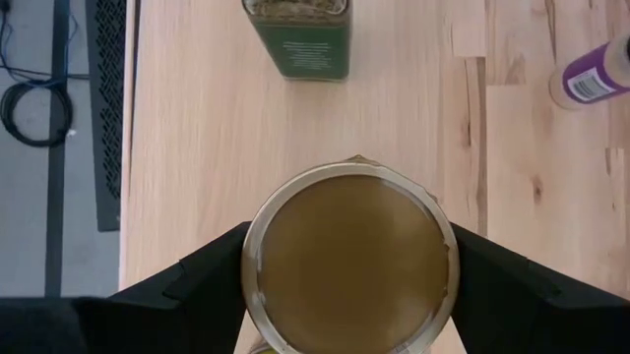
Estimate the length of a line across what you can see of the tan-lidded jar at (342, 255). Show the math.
Real span ≈ 5.7 cm
Edge pixels: (242, 255), (458, 255)
Span in the image = 458 - 242 = 216 px
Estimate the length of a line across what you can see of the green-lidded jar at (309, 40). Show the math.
Real span ≈ 4.0 cm
Edge pixels: (262, 40), (349, 40)
Span in the image = 349 - 262 = 87 px
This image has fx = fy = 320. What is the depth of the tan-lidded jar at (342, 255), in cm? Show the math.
Distance from the camera = focal length * real span / span in the image = 320 * 5.7 / 216 = 8.4 cm
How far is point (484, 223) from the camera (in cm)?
32.8
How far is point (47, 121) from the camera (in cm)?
127.5
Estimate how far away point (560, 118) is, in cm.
32.6
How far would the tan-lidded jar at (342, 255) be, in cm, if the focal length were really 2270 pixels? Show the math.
Distance from the camera = focal length * real span / span in the image = 2270 * 5.7 / 216 = 59.9 cm
